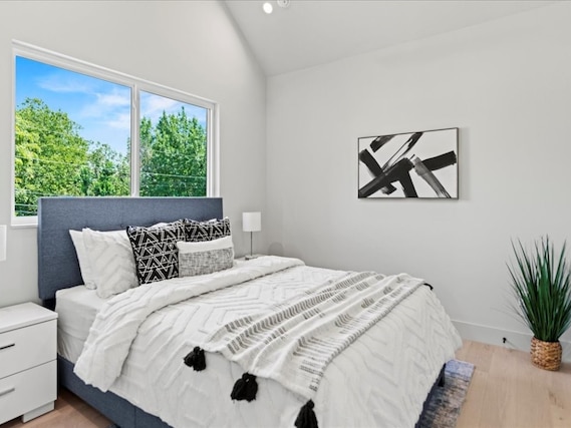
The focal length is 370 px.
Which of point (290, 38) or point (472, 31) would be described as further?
point (290, 38)

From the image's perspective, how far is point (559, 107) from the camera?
294 cm

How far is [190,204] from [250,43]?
207 cm

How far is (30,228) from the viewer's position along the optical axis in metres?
2.49

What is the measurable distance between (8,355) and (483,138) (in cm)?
369

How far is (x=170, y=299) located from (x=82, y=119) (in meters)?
1.79

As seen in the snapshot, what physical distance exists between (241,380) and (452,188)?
272 cm

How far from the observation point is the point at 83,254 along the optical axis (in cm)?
249

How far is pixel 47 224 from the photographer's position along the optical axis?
245cm

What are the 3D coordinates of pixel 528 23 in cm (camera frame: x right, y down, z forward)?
(197, -154, 306)

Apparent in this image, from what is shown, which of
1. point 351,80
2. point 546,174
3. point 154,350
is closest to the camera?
point 154,350

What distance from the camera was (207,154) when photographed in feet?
13.0

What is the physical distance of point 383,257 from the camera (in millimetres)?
3774

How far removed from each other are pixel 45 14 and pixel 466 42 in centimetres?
332

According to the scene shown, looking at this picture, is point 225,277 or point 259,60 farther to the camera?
point 259,60

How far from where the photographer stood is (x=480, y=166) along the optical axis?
3263 mm

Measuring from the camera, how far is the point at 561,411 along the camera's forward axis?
2.23 metres

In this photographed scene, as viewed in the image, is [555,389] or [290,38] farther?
[290,38]

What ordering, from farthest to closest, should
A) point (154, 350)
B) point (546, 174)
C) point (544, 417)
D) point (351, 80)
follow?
point (351, 80), point (546, 174), point (544, 417), point (154, 350)

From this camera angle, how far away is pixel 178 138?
3.69 m

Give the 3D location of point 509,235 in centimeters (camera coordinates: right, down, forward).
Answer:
(188, 18, 317)

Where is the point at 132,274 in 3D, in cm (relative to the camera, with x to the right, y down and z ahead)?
(-102, 40, 248)

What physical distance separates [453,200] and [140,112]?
289cm
